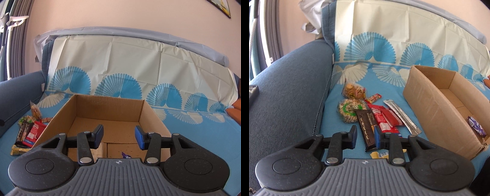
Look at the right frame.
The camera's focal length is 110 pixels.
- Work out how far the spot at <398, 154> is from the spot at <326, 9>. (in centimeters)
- Roughly 65.2cm in a straight line.
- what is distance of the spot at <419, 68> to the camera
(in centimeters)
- Maybe 36.6cm.
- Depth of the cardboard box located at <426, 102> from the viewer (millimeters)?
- The cardboard box located at <426, 102> sits about 286mm away.
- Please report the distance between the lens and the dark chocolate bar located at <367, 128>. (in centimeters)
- Close to 26.6cm.
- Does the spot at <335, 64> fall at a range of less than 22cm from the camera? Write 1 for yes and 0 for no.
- 0
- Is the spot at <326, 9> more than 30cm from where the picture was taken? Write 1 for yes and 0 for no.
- 1
